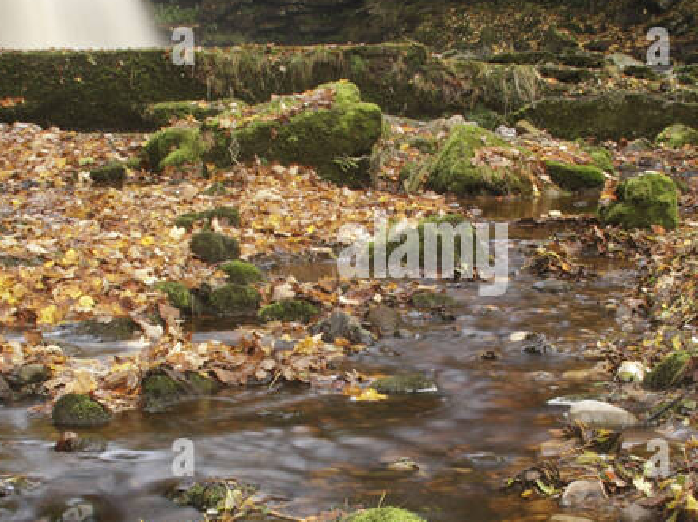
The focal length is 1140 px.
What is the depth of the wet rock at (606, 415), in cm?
625.0
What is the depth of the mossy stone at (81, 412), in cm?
633.6
